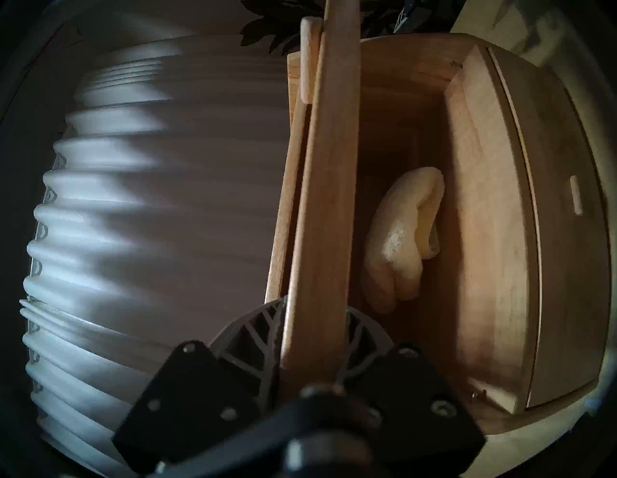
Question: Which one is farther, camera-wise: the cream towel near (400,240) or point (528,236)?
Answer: the cream towel near (400,240)

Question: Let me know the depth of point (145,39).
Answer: approx. 1.339 m

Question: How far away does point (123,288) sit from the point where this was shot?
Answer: approx. 1.088 m

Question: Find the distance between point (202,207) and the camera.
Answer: approx. 1.156 m

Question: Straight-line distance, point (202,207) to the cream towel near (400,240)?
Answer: approx. 1.103 m

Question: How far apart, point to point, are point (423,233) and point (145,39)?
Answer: approx. 2.227 m

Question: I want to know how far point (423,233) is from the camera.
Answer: approx. 0.286 m

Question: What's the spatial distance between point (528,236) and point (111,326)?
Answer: approx. 1.535 m

